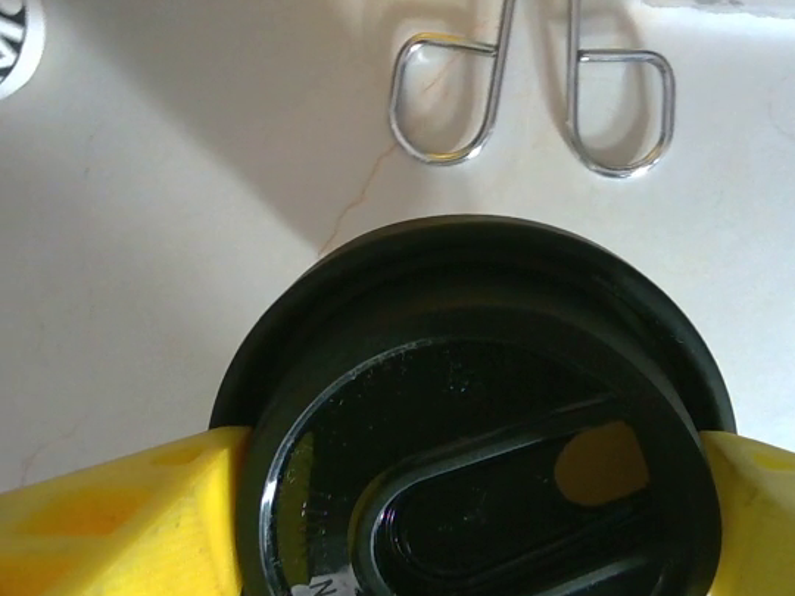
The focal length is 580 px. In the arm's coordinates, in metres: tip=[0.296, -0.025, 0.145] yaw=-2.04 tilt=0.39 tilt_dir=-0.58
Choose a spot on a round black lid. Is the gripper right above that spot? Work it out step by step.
Round black lid: pixel (471, 415)
Spot straight below the gripper: (476, 459)
Error right in the picture ~ -0.001 m
Error up in the picture ~ 0.009 m
Picture right, in the arm's axes = (cos(yaw), sin(yaw)) = (cos(-2.04), sin(-2.04)) = (-0.452, -0.892)
Picture up, in the arm's axes = (-sin(yaw), cos(yaw)) = (0.892, -0.452)
Move = error right * picture right + error up * picture up = -0.001 * (-0.452, -0.892) + 0.009 * (0.892, -0.452) = (0.008, -0.003) m
Target = tip + move = (0.296, -0.025) + (0.008, -0.003) = (0.304, -0.028) m
Length of the move = sqrt(0.008**2 + (-0.003)**2) = 0.009 m
Lined up (within 0.02 m)? 0.009 < 0.02, so yes
